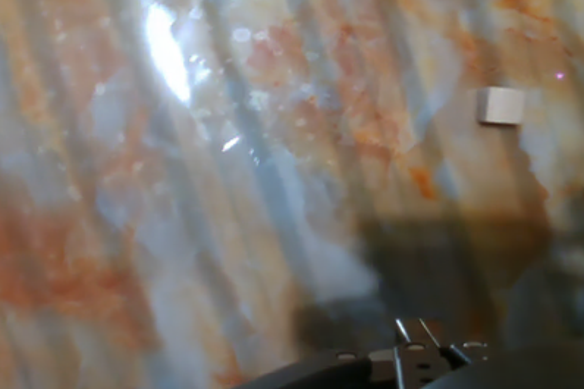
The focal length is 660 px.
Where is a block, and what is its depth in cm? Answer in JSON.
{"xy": [502, 106], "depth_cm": 34.8}
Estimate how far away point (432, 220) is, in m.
0.369
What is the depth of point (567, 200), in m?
0.374
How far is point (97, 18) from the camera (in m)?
0.348
